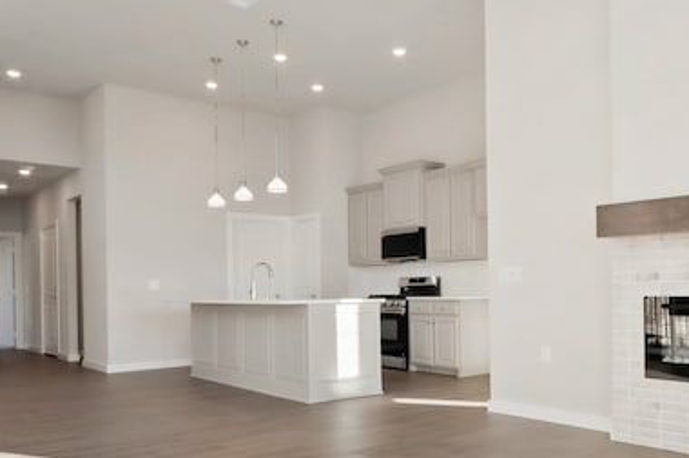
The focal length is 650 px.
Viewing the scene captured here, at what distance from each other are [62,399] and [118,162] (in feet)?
10.9

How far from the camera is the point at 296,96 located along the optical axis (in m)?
8.95

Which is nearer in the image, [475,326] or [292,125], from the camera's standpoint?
[475,326]

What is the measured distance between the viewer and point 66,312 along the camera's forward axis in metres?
10.2

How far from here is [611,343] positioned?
397cm

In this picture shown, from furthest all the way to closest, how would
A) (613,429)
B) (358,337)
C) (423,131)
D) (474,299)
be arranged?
(423,131) → (474,299) → (358,337) → (613,429)

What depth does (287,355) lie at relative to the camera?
5949mm

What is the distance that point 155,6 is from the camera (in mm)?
6292

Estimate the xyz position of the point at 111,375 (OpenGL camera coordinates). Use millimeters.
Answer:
(-2723, -1750, -8014)

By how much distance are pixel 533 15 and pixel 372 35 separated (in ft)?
7.40

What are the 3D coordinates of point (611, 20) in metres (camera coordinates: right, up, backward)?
(1.72, 1.34, -4.12)

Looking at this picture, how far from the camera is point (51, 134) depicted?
9250mm

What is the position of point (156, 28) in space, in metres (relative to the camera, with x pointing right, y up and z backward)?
(-1.80, 1.95, -6.78)

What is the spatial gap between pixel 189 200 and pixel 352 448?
5815 mm

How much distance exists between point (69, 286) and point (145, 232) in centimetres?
228

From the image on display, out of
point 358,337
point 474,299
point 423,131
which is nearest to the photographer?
point 358,337

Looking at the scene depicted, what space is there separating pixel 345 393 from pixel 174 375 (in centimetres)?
293

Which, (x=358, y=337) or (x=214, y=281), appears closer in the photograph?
(x=358, y=337)

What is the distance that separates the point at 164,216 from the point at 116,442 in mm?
4827

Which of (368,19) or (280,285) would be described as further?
(280,285)

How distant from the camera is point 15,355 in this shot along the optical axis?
433 inches

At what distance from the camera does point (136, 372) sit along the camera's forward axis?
831cm

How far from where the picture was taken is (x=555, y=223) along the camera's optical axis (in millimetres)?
4566
